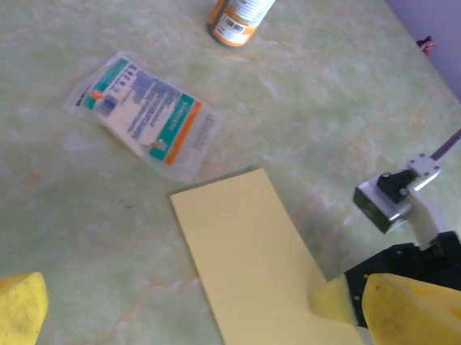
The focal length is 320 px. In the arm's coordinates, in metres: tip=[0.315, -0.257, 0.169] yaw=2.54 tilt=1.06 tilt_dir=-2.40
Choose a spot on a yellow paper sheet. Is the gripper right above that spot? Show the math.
Yellow paper sheet: pixel (259, 272)
Going straight down, the gripper lands at: (121, 310)
Error right in the picture: about 0.112 m
Error up in the picture: about 0.036 m
Picture right, in the arm's axes = (cos(yaw), sin(yaw)) = (cos(2.54), sin(2.54)) = (-0.824, 0.566)
Picture up, in the arm's axes = (-sin(yaw), cos(yaw)) = (-0.566, -0.824)
Move = error right * picture right + error up * picture up = 0.112 * (-0.824, 0.566) + 0.036 * (-0.566, -0.824) = (-0.113, 0.034) m
New position = tip + move = (0.315, -0.257) + (-0.113, 0.034) = (0.202, -0.223) m
Length of the move = sqrt((-0.113)^2 + 0.034^2) = 0.118 m
Lined up (within 0.02 m)? 0.118 >= 0.02, so no
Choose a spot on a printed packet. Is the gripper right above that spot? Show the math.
Printed packet: pixel (167, 127)
Going straight down, the gripper lands at: (121, 310)
Error right in the picture: about 0.020 m
Error up in the picture: about 0.155 m
Picture right, in the arm's axes = (cos(yaw), sin(yaw)) = (cos(2.54), sin(2.54)) = (-0.824, 0.566)
Picture up, in the arm's axes = (-sin(yaw), cos(yaw)) = (-0.566, -0.824)
Move = error right * picture right + error up * picture up = 0.020 * (-0.824, 0.566) + 0.155 * (-0.566, -0.824) = (-0.104, -0.116) m
New position = tip + move = (0.315, -0.257) + (-0.104, -0.116) = (0.211, -0.373) m
Length of the move = sqrt((-0.104)^2 + (-0.116)^2) = 0.156 m
Lined up (within 0.02 m)? 0.156 >= 0.02, so no
